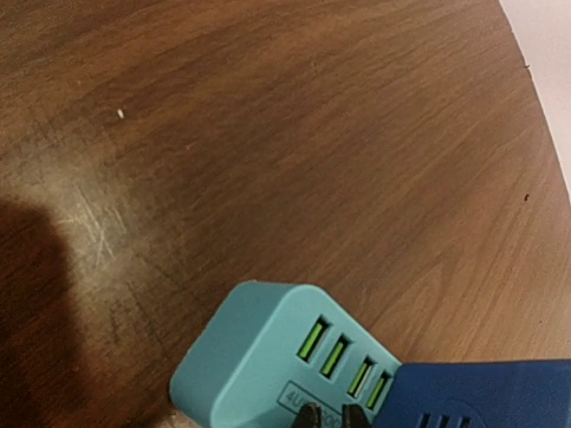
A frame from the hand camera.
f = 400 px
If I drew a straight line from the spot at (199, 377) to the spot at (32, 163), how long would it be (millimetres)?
71 mm
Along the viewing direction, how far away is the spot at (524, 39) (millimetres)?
311 mm
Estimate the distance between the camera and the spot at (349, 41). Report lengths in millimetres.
167 mm
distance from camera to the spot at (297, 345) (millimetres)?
97 mm
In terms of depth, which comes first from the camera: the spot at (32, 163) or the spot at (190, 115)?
The spot at (32, 163)
